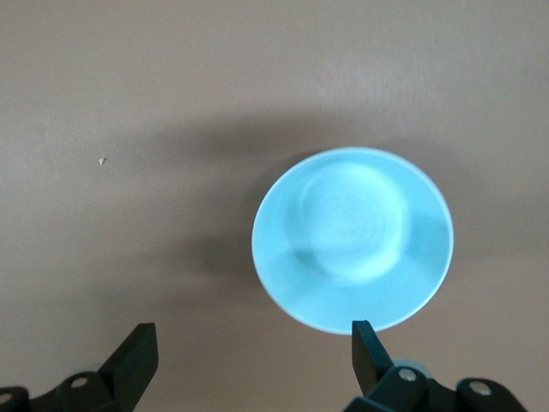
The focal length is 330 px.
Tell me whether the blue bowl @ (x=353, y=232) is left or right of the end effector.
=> right
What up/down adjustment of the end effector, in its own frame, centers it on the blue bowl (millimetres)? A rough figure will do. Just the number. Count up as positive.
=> 31
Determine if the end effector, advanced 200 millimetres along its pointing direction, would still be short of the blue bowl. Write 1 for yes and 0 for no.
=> 0
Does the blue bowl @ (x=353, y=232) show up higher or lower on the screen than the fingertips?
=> higher
